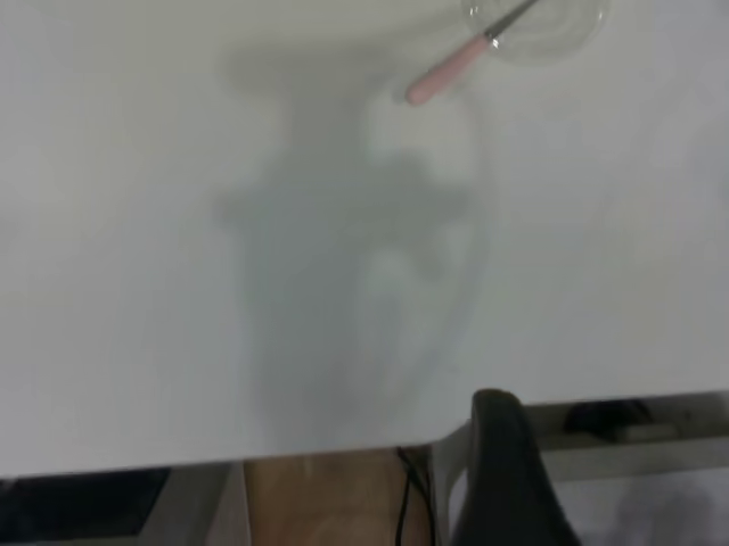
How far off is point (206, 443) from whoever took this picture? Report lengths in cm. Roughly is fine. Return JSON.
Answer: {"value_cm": 50}
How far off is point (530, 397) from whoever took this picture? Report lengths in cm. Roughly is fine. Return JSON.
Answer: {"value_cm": 49}
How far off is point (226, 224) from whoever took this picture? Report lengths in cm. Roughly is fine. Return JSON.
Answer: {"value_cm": 46}
